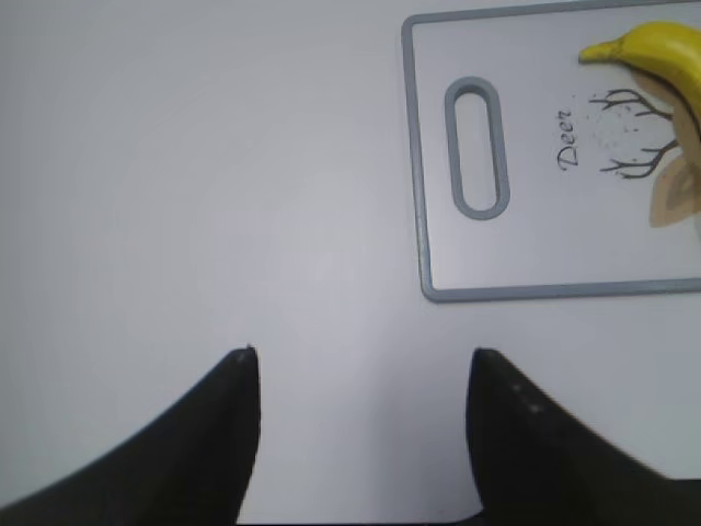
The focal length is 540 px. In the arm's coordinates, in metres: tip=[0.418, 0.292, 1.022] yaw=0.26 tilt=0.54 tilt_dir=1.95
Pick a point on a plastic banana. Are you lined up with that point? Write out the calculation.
Plastic banana: pixel (661, 48)
Going straight down, the gripper lands at: (384, 358)
Offset right in the image ~ 0.190 m
Offset up in the image ~ 0.212 m
Image right, in the arm's axes = (cos(yaw), sin(yaw)) = (cos(0.26), sin(0.26)) = (0.966, 0.257)
Image up, in the arm's axes = (-sin(yaw), cos(yaw)) = (-0.257, 0.966)
Move = offset right * image right + offset up * image up = 0.190 * (0.966, 0.257) + 0.212 * (-0.257, 0.966) = (0.129, 0.254) m
New position = tip + move = (0.418, 0.292) + (0.129, 0.254) = (0.547, 0.546) m
Distance to move = sqrt(0.129**2 + 0.254**2) = 0.285 m
Lined up (within 0.02 m)? 0.285 >= 0.02, so no
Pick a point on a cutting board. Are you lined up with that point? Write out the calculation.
Cutting board: pixel (575, 221)
Going straight down, the gripper lands at: (384, 358)
Offset right in the image ~ 0.134 m
Offset up in the image ~ 0.097 m
Image right, in the arm's axes = (cos(yaw), sin(yaw)) = (cos(0.26), sin(0.26)) = (0.966, 0.257)
Image up, in the arm's axes = (-sin(yaw), cos(yaw)) = (-0.257, 0.966)
Move = offset right * image right + offset up * image up = 0.134 * (0.966, 0.257) + 0.097 * (-0.257, 0.966) = (0.105, 0.128) m
New position = tip + move = (0.418, 0.292) + (0.105, 0.128) = (0.523, 0.420) m
Distance to move = sqrt(0.105**2 + 0.128**2) = 0.166 m
Lined up (within 0.02 m)? 0.166 >= 0.02, so no
